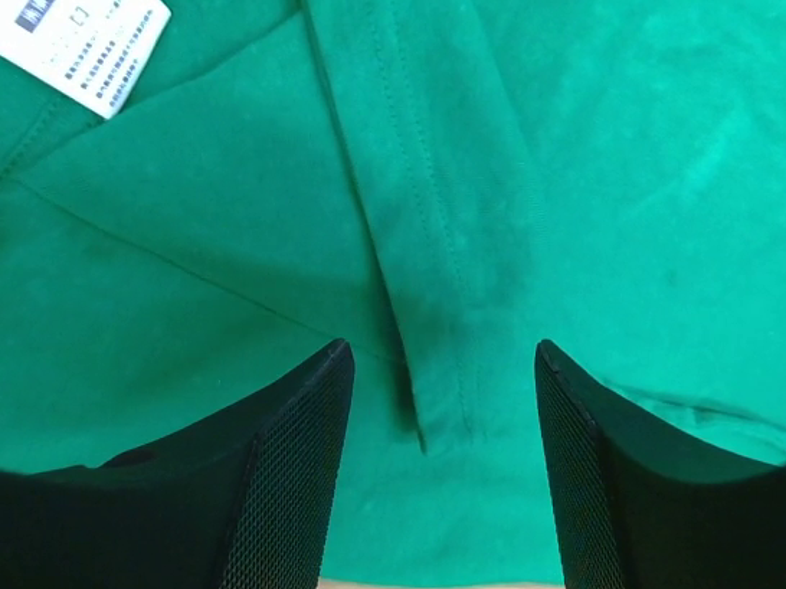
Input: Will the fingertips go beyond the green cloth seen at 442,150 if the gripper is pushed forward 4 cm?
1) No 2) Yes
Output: 1
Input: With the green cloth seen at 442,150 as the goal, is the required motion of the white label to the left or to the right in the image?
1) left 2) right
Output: 2
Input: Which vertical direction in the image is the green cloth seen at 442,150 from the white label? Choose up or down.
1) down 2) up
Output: 1
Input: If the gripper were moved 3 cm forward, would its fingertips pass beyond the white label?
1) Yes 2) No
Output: 2
